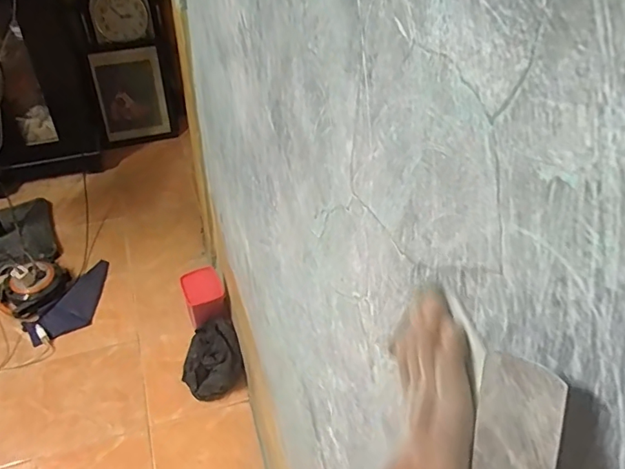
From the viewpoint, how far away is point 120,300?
1714mm

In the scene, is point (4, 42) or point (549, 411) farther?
point (4, 42)

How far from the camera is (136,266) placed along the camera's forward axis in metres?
1.838

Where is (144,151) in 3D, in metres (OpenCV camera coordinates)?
(-0.813, -0.401, 2.351)

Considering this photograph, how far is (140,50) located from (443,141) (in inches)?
92.56

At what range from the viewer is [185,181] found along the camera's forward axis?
218.7 centimetres

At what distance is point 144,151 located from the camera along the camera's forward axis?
2.351 m

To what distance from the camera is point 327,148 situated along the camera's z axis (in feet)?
1.366

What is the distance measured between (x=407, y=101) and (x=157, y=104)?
2371 mm

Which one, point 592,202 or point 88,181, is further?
point 88,181

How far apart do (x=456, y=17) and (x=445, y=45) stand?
14 millimetres

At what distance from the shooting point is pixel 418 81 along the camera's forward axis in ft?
0.869

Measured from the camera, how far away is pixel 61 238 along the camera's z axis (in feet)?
6.146

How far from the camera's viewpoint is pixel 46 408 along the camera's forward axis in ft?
4.592

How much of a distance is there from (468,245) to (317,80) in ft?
0.716

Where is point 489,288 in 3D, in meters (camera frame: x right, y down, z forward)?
(0.084, 0.026, 0.245)

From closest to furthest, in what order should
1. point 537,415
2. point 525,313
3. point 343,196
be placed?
point 537,415 → point 525,313 → point 343,196

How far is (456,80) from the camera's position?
0.233 metres

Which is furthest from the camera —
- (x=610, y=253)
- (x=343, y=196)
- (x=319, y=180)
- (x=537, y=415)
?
(x=319, y=180)

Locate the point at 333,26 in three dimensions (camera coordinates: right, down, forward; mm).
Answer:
(15, -150, 359)

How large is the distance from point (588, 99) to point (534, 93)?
0.079ft

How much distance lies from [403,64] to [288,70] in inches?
9.35

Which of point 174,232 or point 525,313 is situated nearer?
point 525,313
